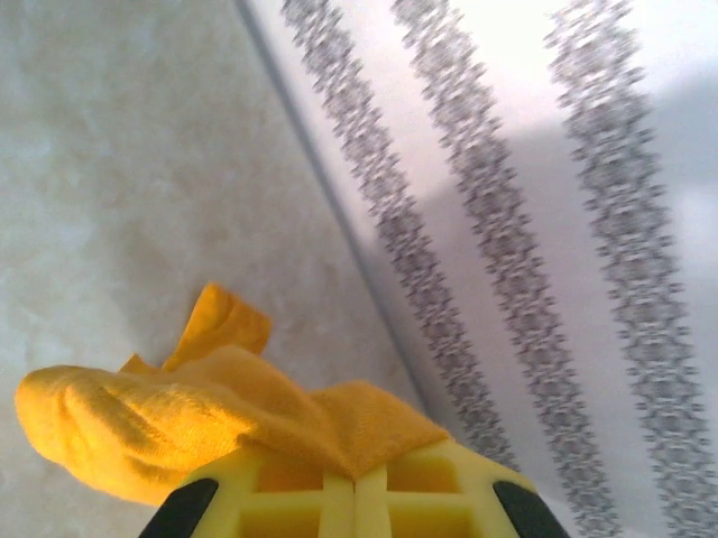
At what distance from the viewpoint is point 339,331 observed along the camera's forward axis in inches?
23.16

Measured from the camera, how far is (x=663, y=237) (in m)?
0.473

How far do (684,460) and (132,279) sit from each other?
2.385 ft

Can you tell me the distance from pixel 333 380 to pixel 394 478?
1.658 feet

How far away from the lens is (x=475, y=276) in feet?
1.982

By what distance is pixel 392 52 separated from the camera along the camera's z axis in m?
0.505

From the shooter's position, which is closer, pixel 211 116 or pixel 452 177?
pixel 211 116

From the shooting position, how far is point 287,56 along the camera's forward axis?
563mm

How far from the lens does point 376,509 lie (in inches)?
2.26

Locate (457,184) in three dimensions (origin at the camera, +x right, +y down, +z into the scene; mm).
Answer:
(132, -110, 551)

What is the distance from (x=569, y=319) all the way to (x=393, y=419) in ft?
1.851

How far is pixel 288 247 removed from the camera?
53.7cm

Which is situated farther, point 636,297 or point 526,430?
point 526,430

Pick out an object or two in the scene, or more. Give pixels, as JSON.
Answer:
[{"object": "soft mustard-orange cloth t-shirt", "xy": [169, 416]}]

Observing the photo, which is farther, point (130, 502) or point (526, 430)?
point (526, 430)

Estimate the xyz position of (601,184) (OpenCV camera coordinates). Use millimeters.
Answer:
(272, -96, 475)

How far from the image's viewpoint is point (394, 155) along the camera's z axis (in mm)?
568

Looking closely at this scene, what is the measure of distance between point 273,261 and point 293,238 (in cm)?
4.9
